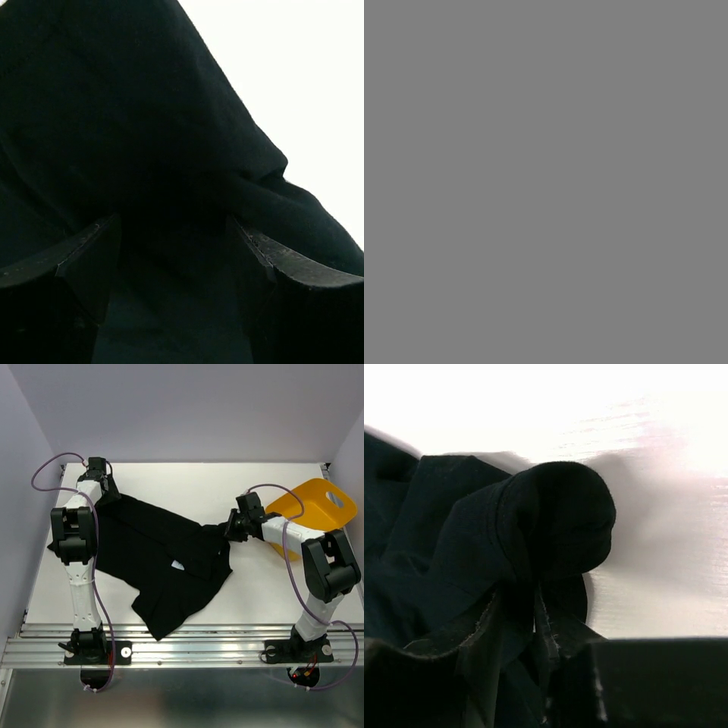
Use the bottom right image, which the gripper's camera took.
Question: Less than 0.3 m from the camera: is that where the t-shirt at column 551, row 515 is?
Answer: yes

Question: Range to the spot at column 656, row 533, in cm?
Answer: 14.9 cm

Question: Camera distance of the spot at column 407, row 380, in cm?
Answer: 17.3 cm

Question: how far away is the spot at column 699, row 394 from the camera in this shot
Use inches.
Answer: 4.9 in

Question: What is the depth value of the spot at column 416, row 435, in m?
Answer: 0.183 m

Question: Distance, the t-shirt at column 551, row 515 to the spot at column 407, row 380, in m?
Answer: 0.126 m

